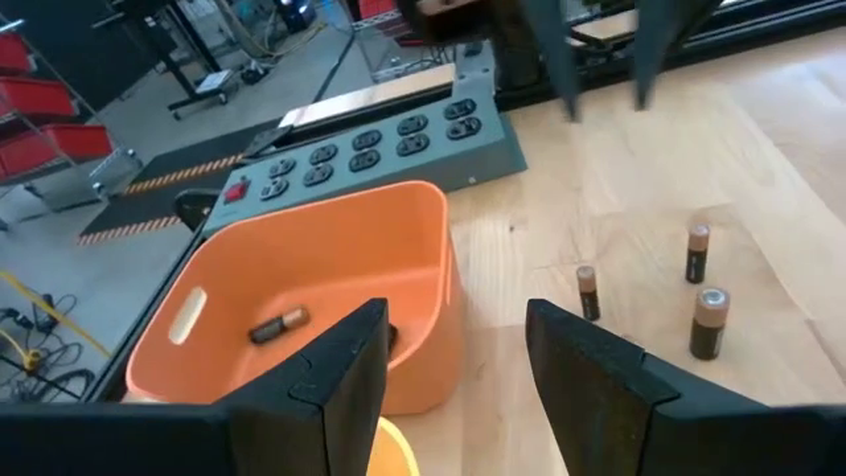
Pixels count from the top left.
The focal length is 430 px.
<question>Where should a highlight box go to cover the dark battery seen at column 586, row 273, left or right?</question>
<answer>right</answer>
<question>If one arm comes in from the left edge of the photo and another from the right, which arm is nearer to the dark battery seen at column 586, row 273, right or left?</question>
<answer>right</answer>
